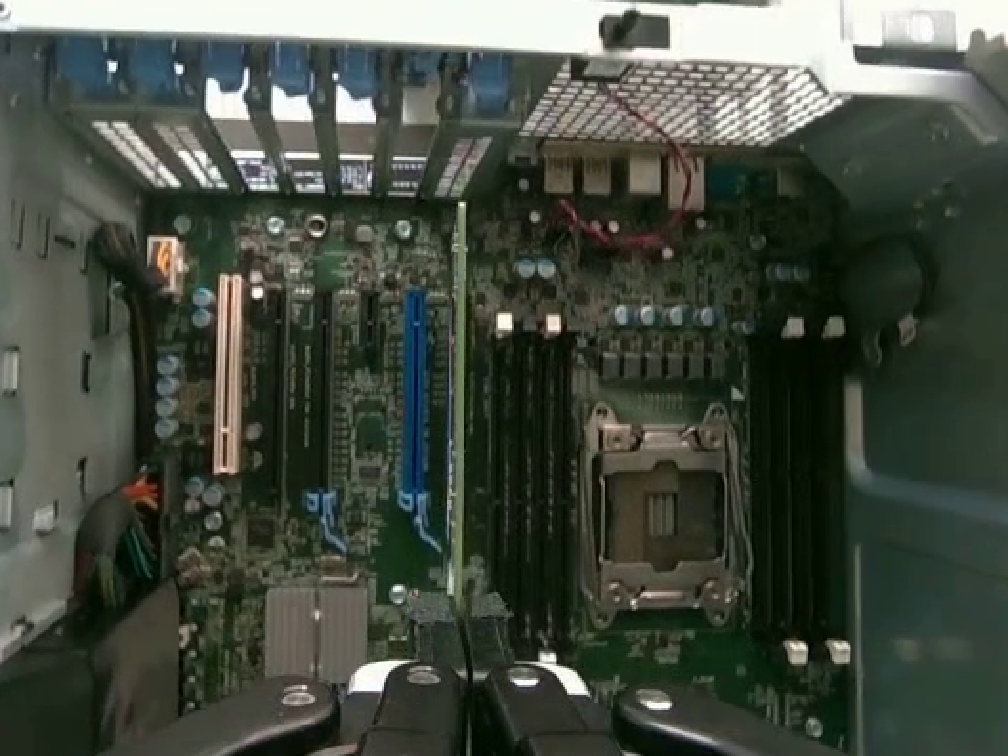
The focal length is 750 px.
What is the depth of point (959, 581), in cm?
28.8
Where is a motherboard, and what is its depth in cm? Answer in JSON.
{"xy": [546, 394], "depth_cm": 34.4}
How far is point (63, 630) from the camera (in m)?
0.230
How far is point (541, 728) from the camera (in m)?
0.086
